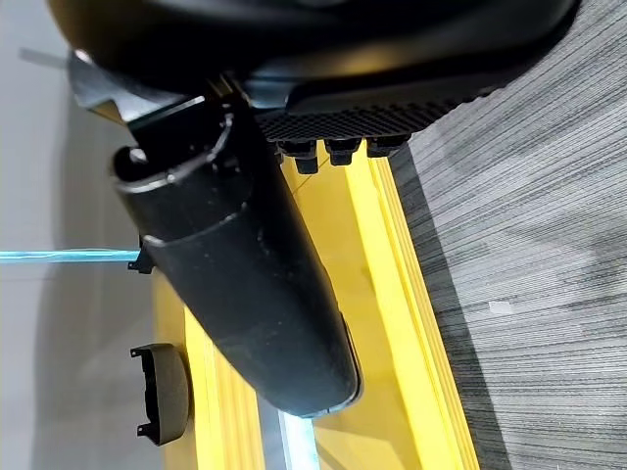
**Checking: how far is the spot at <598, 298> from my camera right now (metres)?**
The depth is 0.558 metres.

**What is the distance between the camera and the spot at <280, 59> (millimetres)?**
About 51 millimetres from the camera.

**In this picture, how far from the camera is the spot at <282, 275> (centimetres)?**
Around 6.4 centimetres.

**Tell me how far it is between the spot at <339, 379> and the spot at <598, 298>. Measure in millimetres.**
Looks like 713 millimetres.

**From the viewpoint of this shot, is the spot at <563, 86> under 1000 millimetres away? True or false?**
True

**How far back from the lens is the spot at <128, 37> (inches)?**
1.8 inches or so.

